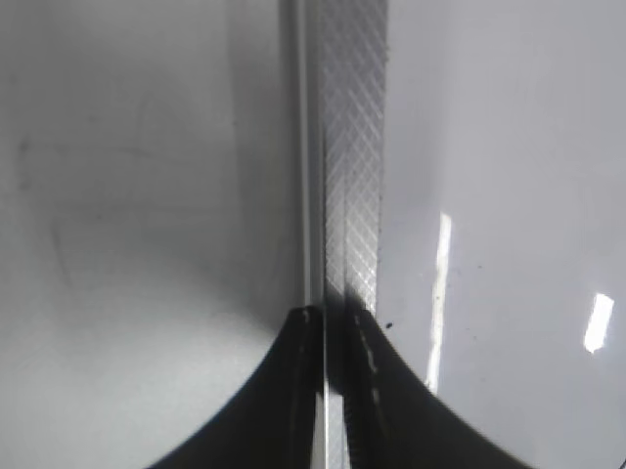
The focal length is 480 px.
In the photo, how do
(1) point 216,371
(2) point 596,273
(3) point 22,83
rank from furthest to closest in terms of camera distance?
(2) point 596,273
(1) point 216,371
(3) point 22,83

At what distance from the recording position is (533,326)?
0.482 ft

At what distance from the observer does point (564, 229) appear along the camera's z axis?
0.454 ft

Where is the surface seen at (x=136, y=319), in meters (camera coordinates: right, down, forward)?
(-0.040, 0.023, 0.111)

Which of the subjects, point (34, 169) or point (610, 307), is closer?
point (34, 169)

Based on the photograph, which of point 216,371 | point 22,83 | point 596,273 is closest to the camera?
point 22,83

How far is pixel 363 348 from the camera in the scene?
9.5 cm

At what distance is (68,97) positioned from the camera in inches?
3.76

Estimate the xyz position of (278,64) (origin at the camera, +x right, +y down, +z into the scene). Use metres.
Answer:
(-0.007, -0.032, 0.100)

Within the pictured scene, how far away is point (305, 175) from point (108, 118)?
0.140ft

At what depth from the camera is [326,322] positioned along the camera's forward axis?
114 millimetres

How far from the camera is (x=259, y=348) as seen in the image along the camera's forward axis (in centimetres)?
12.3

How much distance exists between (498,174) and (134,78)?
9.0 centimetres

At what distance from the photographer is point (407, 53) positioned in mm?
106

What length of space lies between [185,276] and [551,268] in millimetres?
103

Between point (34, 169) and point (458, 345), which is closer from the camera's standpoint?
point (34, 169)

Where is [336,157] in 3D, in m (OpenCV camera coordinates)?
(0.005, -0.013, 0.103)

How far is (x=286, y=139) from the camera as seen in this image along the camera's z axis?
0.106 meters

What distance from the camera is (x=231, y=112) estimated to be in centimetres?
10.1

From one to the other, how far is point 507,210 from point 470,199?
1.2cm

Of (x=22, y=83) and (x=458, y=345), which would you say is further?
(x=458, y=345)

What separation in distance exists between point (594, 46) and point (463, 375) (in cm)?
9.7
